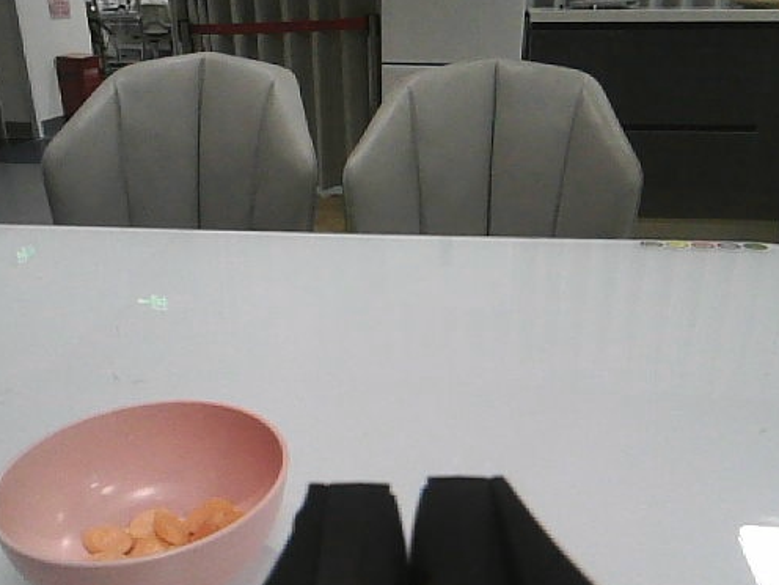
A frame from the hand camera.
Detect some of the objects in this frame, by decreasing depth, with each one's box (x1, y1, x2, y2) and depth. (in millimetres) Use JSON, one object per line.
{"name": "gray armchair", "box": [42, 52, 317, 231], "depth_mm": 1418}
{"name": "gray armchair", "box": [344, 60, 642, 237], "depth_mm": 1328}
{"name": "orange food piece", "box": [152, 510, 188, 546], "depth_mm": 391}
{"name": "orange food piece", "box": [127, 536, 168, 558], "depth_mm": 380}
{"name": "orange food piece", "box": [82, 525, 133, 555], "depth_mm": 379}

